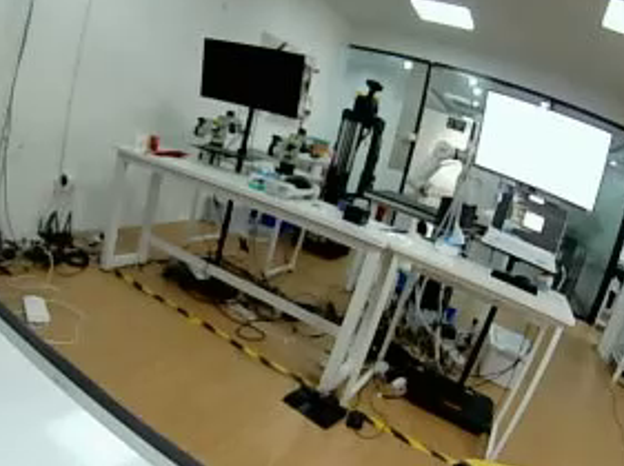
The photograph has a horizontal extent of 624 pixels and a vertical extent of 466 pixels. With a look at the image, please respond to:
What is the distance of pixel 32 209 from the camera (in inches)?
101.18

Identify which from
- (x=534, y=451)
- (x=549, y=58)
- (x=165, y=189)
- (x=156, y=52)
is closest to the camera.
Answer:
(x=534, y=451)

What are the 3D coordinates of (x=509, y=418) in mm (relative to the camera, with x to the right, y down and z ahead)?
(1115, 936, 2224)

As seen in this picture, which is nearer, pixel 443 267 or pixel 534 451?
pixel 443 267

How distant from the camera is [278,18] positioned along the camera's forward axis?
435.5cm

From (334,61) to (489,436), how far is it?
15.585ft

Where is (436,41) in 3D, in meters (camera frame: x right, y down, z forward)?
(1.659, -2.356, 5.390)

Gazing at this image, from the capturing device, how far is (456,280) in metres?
1.655

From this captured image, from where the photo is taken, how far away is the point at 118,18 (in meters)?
2.727

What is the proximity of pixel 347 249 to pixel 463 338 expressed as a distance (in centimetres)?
191.9

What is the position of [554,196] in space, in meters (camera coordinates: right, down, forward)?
(1.097, -0.174, 1.893)

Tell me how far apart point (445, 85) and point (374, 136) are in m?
1.901

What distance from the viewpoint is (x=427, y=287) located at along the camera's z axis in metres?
3.079

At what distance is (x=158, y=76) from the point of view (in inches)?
126.84

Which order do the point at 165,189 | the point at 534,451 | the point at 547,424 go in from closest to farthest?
the point at 534,451 < the point at 547,424 < the point at 165,189

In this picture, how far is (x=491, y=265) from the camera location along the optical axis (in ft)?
6.398

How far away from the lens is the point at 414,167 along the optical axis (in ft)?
19.311

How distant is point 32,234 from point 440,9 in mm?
4172

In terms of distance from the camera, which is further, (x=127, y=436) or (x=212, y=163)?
(x=212, y=163)

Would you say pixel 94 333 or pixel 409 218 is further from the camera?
pixel 409 218

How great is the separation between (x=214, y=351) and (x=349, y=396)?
664 millimetres

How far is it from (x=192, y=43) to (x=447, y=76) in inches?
137.28

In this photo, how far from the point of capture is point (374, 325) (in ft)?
6.166
